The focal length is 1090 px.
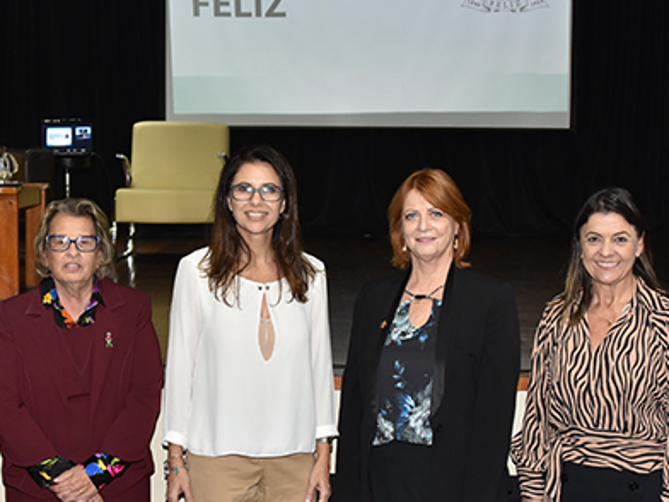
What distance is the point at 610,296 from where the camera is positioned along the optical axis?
8.19ft

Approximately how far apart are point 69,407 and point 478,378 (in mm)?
957

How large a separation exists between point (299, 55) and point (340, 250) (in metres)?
1.52

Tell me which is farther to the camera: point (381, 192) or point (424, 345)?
point (381, 192)

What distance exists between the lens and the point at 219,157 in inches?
307

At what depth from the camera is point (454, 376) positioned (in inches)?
97.2

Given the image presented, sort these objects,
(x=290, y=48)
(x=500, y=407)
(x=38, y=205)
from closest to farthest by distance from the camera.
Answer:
1. (x=500, y=407)
2. (x=38, y=205)
3. (x=290, y=48)

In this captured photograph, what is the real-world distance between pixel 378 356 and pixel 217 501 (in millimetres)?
518

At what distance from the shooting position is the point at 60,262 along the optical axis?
8.28 feet

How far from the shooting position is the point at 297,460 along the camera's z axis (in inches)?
102

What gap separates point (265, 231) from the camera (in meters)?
2.57

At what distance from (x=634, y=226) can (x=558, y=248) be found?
5731mm

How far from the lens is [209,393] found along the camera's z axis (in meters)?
2.54

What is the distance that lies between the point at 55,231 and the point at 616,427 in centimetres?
136

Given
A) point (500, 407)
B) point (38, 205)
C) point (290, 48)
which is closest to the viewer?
point (500, 407)

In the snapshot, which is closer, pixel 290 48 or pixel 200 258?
pixel 200 258

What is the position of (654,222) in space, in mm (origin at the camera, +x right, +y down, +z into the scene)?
(2585, -224, 8819)

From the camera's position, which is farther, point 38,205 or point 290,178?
point 38,205

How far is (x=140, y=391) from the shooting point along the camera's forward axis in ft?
8.54

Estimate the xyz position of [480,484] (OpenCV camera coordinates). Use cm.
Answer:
(33, 53, 246)

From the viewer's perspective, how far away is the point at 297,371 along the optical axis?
2562 mm

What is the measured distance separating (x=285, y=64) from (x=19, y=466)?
20.1 feet

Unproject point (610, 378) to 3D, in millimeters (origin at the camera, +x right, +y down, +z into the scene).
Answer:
(615, 284, 2417)
